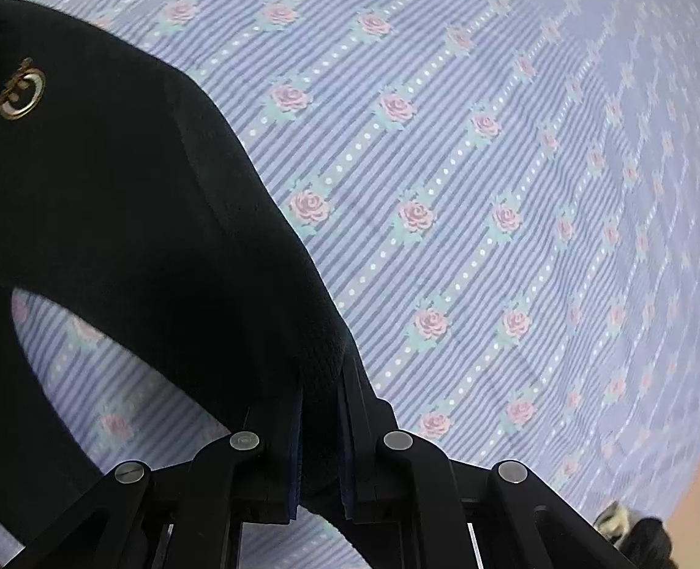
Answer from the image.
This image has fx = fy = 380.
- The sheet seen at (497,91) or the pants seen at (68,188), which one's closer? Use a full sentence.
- Comparing the pants seen at (68,188) and the sheet seen at (497,91), the smaller distance from the camera belongs to the pants.
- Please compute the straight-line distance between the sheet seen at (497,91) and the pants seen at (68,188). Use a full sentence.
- The distance of the sheet seen at (497,91) from the pants seen at (68,188) is about 0.291 m.
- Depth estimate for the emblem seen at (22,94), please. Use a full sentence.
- Relative to the camera, the emblem seen at (22,94) sits at a depth of 0.141 m.
